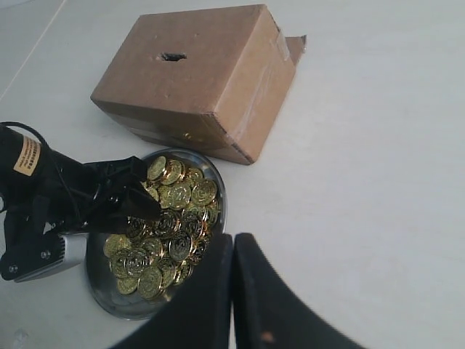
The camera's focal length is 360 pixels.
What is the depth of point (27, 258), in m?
0.295
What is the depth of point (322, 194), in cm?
35.7
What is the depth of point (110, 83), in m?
0.430
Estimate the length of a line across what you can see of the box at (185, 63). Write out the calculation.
True size ≈ 21.5 cm
Edges: (126, 38), (280, 105)
Size in pixels = √((280 - 126)² + (105 - 38)²) = 168 px
